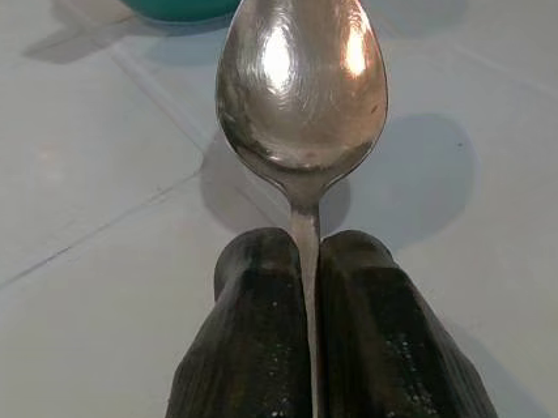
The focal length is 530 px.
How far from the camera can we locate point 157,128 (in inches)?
6.61

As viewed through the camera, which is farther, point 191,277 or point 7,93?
point 7,93

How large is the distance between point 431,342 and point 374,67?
0.078 m

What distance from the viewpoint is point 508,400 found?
101mm

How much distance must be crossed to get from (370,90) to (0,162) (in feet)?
0.367

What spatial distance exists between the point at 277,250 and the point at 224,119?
0.176ft

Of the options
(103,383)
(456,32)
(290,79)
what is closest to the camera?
(103,383)

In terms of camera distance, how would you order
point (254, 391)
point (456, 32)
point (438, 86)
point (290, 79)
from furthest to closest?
point (456, 32)
point (438, 86)
point (290, 79)
point (254, 391)

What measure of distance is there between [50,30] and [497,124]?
18.2 cm

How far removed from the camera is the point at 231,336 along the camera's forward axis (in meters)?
0.067

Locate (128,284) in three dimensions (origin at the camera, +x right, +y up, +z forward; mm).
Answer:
(-35, -18, 122)

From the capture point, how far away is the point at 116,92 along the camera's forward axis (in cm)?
18.5

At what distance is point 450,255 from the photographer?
0.126 metres

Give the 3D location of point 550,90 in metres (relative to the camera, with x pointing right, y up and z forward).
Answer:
(0.091, 0.040, 0.181)

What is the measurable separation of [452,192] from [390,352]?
87mm

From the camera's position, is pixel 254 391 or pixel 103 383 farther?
pixel 103 383

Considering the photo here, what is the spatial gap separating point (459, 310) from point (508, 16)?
160 millimetres

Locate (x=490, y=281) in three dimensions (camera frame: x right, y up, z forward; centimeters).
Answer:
(4.8, -1.6, 12.1)

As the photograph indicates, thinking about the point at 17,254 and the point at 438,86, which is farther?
the point at 438,86

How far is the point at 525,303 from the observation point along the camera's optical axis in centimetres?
11.7

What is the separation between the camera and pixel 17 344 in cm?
11.1

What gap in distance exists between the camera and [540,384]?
0.103m

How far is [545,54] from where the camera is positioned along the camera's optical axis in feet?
0.659
